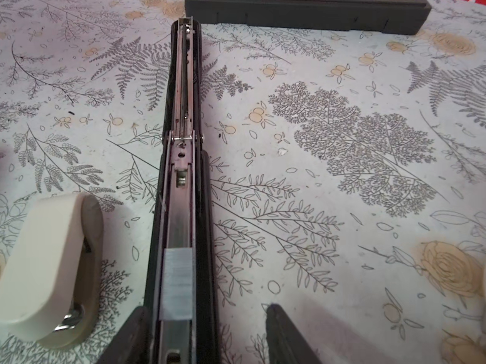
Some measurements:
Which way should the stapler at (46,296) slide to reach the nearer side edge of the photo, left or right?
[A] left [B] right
[A]
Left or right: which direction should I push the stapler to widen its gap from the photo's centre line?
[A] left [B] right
[A]
